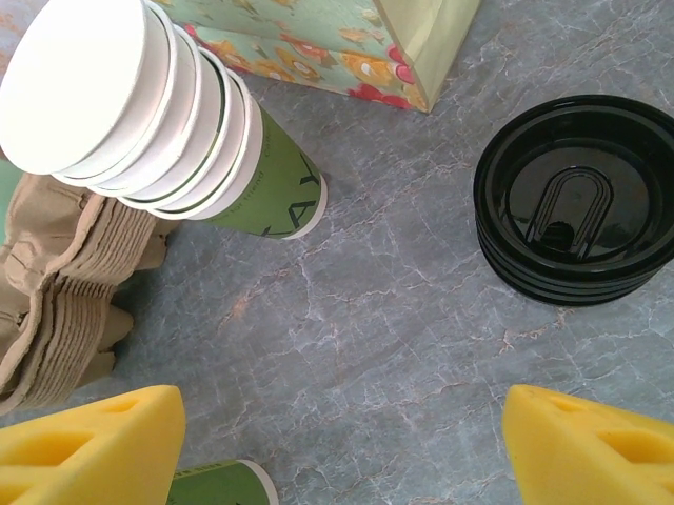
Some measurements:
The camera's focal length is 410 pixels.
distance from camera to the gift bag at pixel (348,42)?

23.5 centimeters

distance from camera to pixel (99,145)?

14.9 centimeters

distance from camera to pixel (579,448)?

6.6 centimeters

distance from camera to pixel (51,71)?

17.1 centimeters

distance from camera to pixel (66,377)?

30.4 centimeters

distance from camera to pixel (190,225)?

36.1 centimeters

